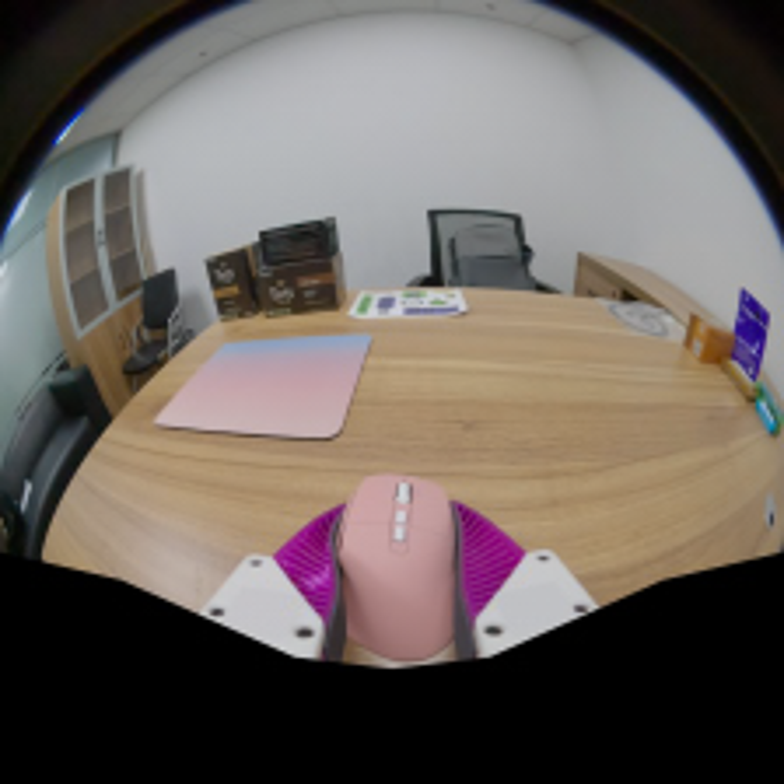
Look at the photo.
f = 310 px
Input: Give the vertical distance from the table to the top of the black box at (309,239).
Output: 15.8cm.
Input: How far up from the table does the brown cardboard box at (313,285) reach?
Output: 8.8cm.
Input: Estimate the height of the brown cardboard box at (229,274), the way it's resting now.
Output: 13.8cm.
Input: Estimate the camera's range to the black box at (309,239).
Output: 47.4cm.
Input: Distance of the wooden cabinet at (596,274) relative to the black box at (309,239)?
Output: 115.5cm.
